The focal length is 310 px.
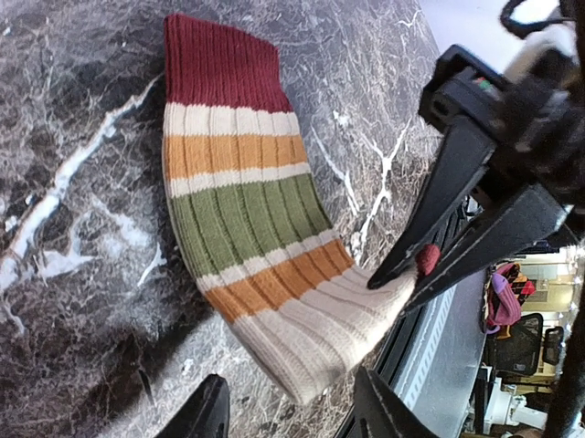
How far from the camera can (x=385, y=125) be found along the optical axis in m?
0.263

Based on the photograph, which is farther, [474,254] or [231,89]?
[231,89]

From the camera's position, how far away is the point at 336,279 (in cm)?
13.2

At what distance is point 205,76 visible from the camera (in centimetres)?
12.5

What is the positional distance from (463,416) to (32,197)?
2.562 feet

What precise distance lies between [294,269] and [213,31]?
0.116 meters

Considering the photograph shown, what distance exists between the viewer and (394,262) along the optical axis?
118 millimetres

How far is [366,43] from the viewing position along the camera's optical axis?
0.255 metres

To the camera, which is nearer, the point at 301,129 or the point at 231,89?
the point at 231,89

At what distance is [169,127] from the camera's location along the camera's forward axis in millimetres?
114

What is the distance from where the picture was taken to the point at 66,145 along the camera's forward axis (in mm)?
90

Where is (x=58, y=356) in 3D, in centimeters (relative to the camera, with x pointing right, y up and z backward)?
(-7.8, -4.7, -8.2)

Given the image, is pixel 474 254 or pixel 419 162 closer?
pixel 474 254

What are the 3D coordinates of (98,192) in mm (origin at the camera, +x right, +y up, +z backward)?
(-67, 10, -99)

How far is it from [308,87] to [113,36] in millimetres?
122

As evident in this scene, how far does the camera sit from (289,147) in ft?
0.505

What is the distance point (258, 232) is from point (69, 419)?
109mm

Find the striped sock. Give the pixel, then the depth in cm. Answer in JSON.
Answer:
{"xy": [242, 210], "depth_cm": 13.0}
